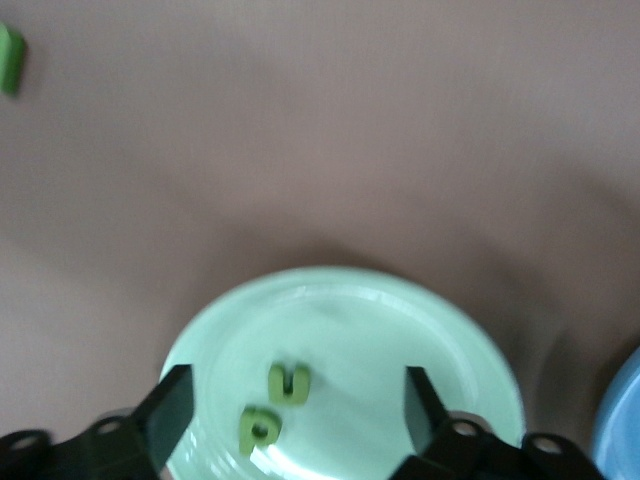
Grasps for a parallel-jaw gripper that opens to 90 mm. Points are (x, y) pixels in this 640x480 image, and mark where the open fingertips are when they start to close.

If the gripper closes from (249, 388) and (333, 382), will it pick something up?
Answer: Yes

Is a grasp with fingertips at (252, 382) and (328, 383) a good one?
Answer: Yes

